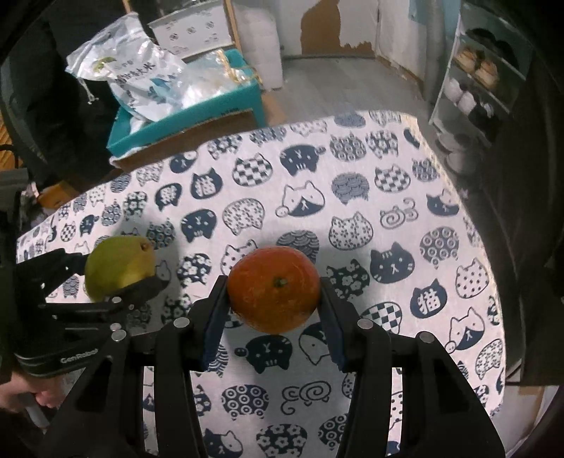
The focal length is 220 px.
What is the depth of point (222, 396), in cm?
14.2
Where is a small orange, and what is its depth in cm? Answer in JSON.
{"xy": [273, 286], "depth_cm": 9.1}
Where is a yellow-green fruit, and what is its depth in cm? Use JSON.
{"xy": [124, 260], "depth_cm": 13.9}
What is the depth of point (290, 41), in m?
1.03
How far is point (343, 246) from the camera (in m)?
0.19
